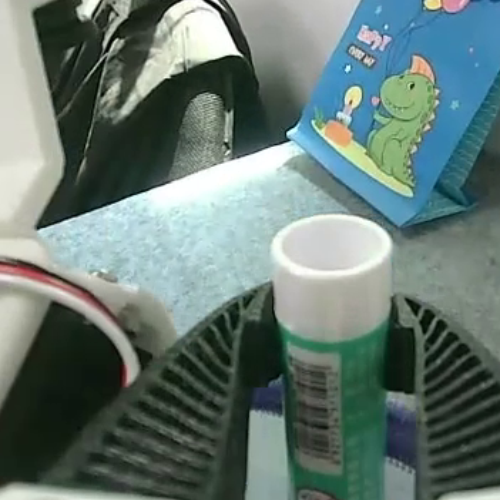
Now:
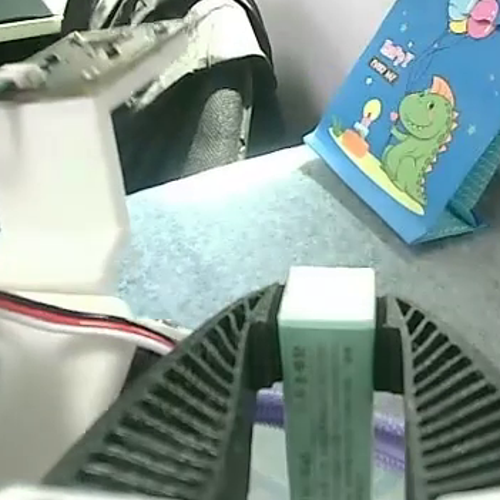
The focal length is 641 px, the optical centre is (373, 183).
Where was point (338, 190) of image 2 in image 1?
[325, 181]
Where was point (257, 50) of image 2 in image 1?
[234, 51]
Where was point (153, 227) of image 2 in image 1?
[137, 233]
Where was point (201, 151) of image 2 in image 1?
[185, 158]
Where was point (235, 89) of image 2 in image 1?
[215, 92]
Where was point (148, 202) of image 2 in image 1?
[132, 209]
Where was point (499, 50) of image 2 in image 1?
[475, 21]
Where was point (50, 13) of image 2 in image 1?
hidden
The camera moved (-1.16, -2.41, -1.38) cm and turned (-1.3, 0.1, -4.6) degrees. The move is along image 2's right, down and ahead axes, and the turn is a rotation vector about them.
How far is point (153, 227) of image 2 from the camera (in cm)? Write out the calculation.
Match in image 1: (137, 233)
Lens distortion: small
With the camera's turn undone = (137, 233) rotated by (1.3, -0.1, 4.6) degrees = (133, 199)
Shift in y = 199 − 227 = -28 px
Pixels from centre = 199 − 183 = 16 px
Depth = (focal length × move down − pixels from centre × move ahead) ÷ shift = (641 × (-2.41) − 16 × (-1.38)) ÷ (-28) = (-1544.81 − (-22.08)) ÷ (-28) = -1522.73 ÷ (-28) = 54.4 cm
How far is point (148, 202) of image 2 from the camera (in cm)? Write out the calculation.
Match in image 1: (132, 209)
Lens distortion: small
With the camera's turn undone = (132, 209) rotated by (1.3, -0.1, 4.6) degrees = (130, 175)
Shift in y = 175 − 202 = -27 px
Pixels from centre = 175 − 183 = -8 px
Depth = (focal length × move down − pixels from centre × move ahead) ÷ shift = (641 × (-2.41) − (-8) × (-1.38)) ÷ (-27) = (-1544.81 − 11.04) ÷ (-27) = -1555.85 ÷ (-27) = 57.6 cm
